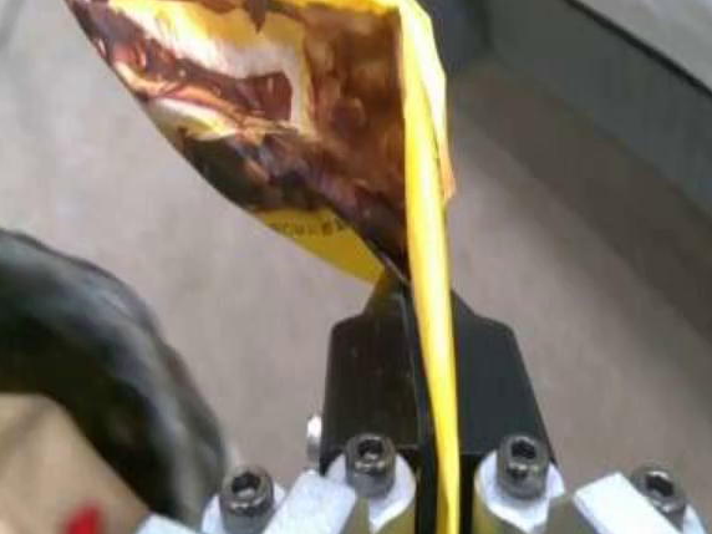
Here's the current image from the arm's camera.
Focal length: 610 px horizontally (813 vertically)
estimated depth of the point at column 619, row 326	64.6 centimetres.
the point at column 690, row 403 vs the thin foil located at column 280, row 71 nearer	The thin foil located at column 280, row 71.
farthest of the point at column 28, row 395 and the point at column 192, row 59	The point at column 28, row 395.
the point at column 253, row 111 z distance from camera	13.7 centimetres.
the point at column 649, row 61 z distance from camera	62.2 centimetres.
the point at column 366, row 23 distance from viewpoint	12.6 centimetres.
